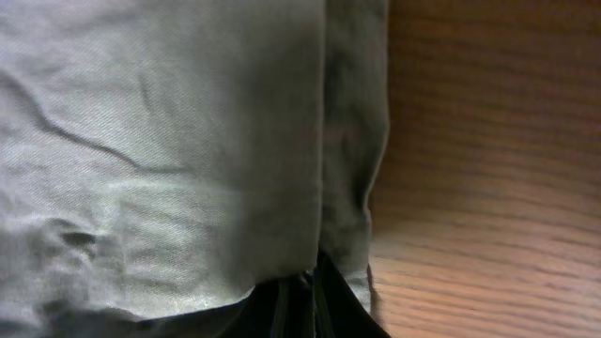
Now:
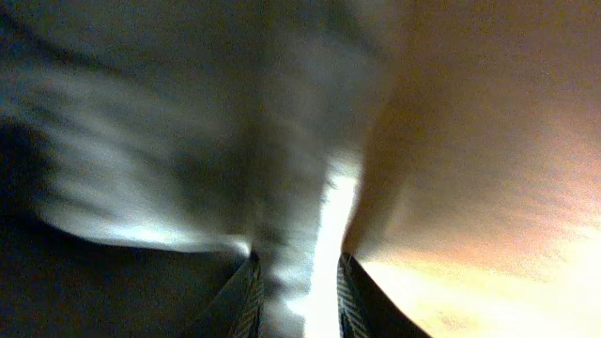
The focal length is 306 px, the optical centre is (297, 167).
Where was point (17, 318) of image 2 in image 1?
out of view
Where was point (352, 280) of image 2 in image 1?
on the gripper
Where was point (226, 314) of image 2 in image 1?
on the gripper
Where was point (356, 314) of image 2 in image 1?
on the gripper
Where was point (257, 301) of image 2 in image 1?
on the gripper
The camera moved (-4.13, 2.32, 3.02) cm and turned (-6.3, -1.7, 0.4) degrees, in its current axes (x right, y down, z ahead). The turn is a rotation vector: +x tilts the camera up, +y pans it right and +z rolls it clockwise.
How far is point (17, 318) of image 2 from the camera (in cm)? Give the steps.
Same point in image 1: out of view, so can't triangulate
Depth ≈ 13.6 cm
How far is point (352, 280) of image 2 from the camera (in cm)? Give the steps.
Same point in image 1: it moves with the camera, so can't triangulate
Depth ≈ 7.4 cm
